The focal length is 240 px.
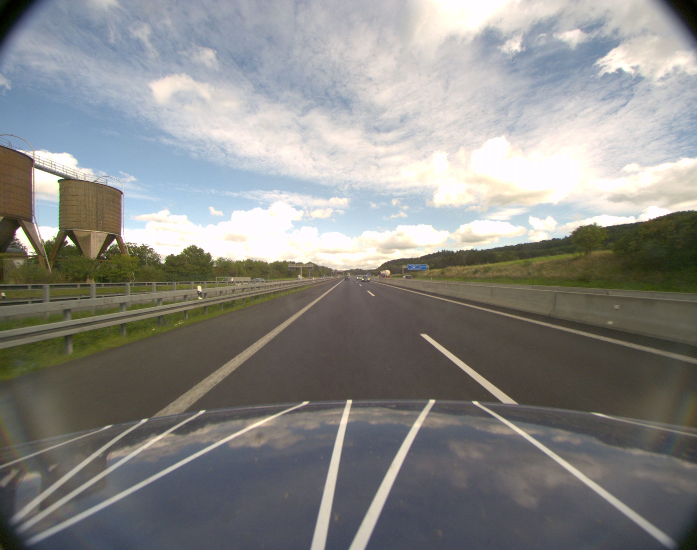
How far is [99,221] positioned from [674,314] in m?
52.2

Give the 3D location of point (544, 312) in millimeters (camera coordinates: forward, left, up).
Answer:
(8151, -6468, -1144)

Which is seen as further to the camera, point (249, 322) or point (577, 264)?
point (577, 264)

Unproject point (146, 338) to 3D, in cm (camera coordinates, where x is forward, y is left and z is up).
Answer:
(689, 572, -172)

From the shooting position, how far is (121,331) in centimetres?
691

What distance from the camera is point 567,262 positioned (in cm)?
3274

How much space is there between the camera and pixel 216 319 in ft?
33.0

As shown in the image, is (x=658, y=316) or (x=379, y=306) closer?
(x=658, y=316)

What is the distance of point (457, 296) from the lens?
14.6 m

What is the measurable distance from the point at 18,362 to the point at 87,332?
1.09 metres

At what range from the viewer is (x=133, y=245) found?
56.6m

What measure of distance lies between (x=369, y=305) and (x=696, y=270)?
26.8 metres

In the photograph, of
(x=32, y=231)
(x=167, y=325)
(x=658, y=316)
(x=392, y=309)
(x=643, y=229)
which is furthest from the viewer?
(x=32, y=231)

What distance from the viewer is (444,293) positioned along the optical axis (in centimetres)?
1661

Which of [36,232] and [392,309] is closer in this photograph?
[392,309]

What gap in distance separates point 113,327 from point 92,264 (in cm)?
2754

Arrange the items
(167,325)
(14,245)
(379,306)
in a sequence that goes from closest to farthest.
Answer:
(167,325), (379,306), (14,245)

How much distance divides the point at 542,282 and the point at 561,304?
101 feet

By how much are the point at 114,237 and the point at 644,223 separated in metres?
65.8

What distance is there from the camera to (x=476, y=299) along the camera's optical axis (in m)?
12.5

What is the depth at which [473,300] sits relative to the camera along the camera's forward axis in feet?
41.7

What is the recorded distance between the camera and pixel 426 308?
1142 centimetres

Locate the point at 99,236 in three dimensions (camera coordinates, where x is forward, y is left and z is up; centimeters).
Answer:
(3459, 3536, 581)
